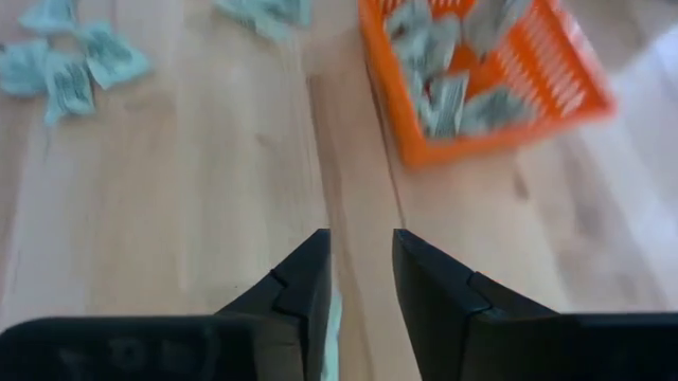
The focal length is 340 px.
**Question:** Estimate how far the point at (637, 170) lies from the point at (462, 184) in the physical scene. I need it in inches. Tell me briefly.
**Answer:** Going straight from the point at (462, 184) to the point at (637, 170) covers 4.8in.

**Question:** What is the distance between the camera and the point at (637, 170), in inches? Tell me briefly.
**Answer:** The camera is separated from the point at (637, 170) by 9.0in.

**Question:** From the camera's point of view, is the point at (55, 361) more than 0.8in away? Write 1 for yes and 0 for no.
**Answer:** 1

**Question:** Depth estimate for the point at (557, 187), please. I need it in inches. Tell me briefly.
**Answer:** From the lens, the point at (557, 187) is about 8.7in away.

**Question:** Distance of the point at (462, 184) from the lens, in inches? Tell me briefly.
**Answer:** The camera is separated from the point at (462, 184) by 8.6in.

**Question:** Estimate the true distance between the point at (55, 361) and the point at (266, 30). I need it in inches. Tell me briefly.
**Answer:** The real-world distance between the point at (55, 361) and the point at (266, 30) is approximately 10.0in.

